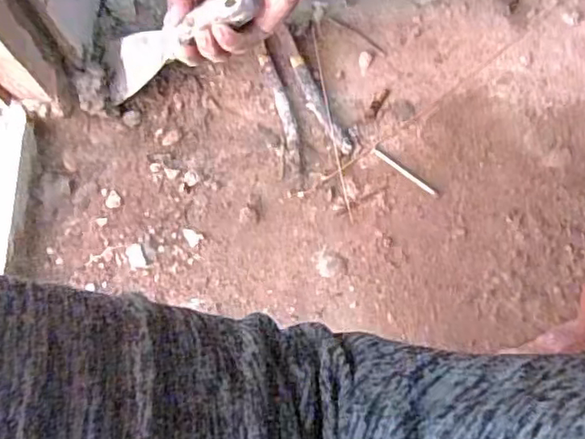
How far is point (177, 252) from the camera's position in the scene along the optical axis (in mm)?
582

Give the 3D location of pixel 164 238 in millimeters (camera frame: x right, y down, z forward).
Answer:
(-121, 16, 588)

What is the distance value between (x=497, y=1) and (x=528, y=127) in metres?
0.146

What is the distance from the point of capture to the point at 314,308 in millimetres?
563

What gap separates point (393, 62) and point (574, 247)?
24.7cm

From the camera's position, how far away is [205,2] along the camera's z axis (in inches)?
19.73

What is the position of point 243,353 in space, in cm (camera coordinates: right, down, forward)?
(-1.3, 3.3, 16.1)

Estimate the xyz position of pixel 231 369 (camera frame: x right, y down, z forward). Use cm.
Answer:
(-1.5, 3.6, 15.4)

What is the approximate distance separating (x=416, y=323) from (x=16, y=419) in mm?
482

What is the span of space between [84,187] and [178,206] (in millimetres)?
96

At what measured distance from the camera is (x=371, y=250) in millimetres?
583

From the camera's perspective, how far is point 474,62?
63.1 cm

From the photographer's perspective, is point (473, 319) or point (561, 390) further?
point (473, 319)

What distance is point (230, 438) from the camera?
0.141 meters

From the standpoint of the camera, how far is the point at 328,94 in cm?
61.8

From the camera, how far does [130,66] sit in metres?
0.581

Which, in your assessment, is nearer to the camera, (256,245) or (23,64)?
(23,64)

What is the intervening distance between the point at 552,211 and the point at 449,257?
0.348ft

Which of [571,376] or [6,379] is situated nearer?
[6,379]

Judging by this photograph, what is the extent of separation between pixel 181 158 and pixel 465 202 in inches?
10.85

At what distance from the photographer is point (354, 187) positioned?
0.594 m

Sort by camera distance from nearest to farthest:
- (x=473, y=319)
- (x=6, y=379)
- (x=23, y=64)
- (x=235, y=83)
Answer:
1. (x=6, y=379)
2. (x=23, y=64)
3. (x=473, y=319)
4. (x=235, y=83)

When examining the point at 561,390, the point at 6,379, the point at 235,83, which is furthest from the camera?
the point at 235,83
